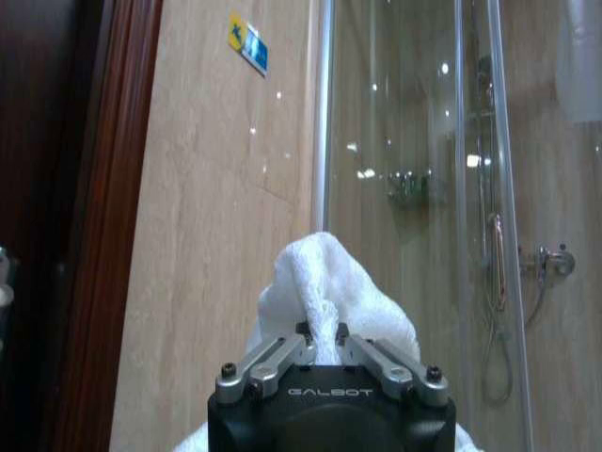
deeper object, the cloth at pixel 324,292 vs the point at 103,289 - the point at 103,289
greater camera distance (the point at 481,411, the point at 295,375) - the point at 481,411
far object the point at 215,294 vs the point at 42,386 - the point at 215,294
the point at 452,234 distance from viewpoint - 0.703 m
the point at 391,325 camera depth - 0.213 m
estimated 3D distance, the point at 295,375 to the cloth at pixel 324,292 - 0.070 m
